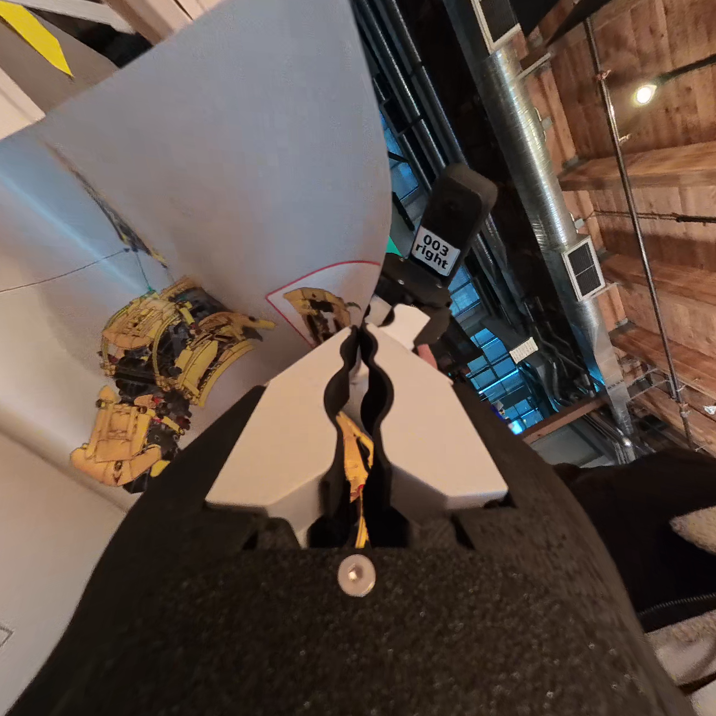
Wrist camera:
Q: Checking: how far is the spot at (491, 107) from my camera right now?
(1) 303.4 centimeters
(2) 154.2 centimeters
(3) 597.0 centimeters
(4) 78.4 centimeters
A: 1
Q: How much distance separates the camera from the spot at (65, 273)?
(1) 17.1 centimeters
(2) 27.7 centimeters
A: 1
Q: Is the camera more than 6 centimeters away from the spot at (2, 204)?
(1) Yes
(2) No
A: 1
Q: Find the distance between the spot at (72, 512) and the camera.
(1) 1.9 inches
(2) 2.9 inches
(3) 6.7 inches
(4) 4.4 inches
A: 4
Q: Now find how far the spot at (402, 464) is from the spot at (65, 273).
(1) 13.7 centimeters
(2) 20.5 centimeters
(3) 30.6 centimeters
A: 2
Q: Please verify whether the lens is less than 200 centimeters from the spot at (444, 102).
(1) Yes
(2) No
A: 2
